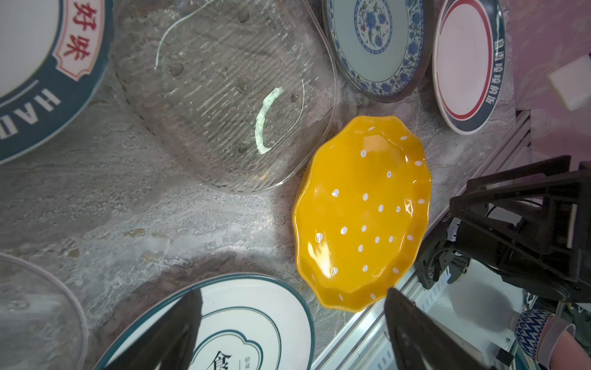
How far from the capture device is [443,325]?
14.89 inches

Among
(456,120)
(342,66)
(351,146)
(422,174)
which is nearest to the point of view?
(342,66)

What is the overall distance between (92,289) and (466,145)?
1.552 ft

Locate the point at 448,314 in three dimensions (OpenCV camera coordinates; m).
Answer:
(0.288, 0.230, 0.383)

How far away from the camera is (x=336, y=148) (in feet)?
0.660

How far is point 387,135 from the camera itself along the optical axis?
229 millimetres

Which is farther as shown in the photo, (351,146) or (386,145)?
(386,145)

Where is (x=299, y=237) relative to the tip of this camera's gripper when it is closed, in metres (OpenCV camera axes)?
(0.006, -0.005, 0.086)

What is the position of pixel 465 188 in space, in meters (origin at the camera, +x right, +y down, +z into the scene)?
(0.292, 0.010, 0.352)

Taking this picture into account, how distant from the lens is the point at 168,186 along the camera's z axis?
5.89 inches

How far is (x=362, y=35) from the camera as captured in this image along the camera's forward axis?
8.12 inches

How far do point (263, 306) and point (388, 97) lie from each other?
0.231 m

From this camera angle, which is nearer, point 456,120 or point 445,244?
point 456,120

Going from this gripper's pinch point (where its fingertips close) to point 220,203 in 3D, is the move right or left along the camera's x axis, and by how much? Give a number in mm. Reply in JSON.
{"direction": "left", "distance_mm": 59}

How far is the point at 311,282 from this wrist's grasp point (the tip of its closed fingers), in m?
0.107

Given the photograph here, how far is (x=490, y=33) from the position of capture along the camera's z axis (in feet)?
0.991

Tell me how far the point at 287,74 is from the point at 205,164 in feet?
0.326

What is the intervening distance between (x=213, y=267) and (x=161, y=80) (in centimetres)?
13.6

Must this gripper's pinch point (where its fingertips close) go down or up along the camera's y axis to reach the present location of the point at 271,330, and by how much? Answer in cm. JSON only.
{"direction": "down", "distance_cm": 8.5}

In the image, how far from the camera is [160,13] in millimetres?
134

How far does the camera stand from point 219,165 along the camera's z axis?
16.4 centimetres

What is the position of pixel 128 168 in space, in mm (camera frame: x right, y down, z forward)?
(-109, -8, 138)

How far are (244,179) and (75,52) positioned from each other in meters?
0.118

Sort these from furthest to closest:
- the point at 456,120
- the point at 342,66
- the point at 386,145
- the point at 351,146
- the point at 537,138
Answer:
1. the point at 537,138
2. the point at 456,120
3. the point at 386,145
4. the point at 351,146
5. the point at 342,66

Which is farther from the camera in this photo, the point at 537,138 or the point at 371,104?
the point at 537,138

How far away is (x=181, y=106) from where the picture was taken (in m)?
0.147

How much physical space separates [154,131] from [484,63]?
440 mm
